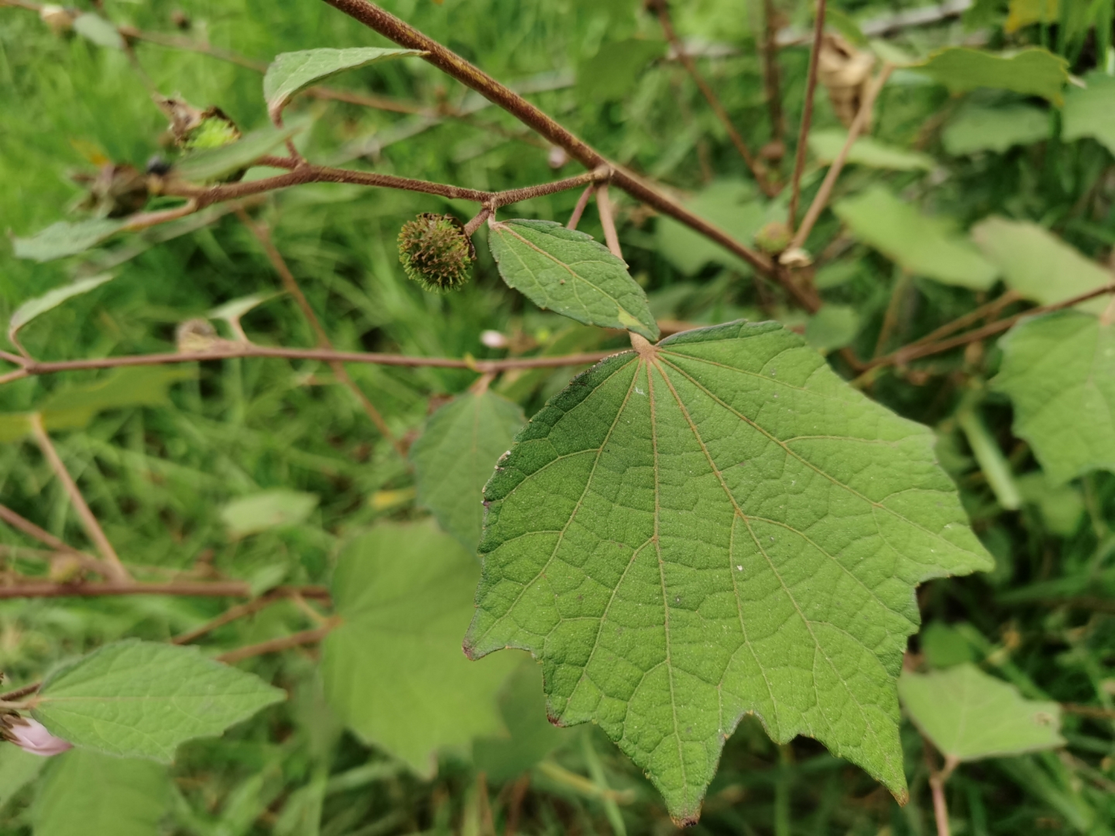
[request] The reddish brown branch near (80, 504) is how far from the bristly fruit capsule near (436, 252)? Measure in centimeters. Leave out the unit.
[reply] 9
[request] What's the camera depth reading for the reddish brown branch near (80, 504)? Measure in centimeters. Leave out the unit.
[reply] 14
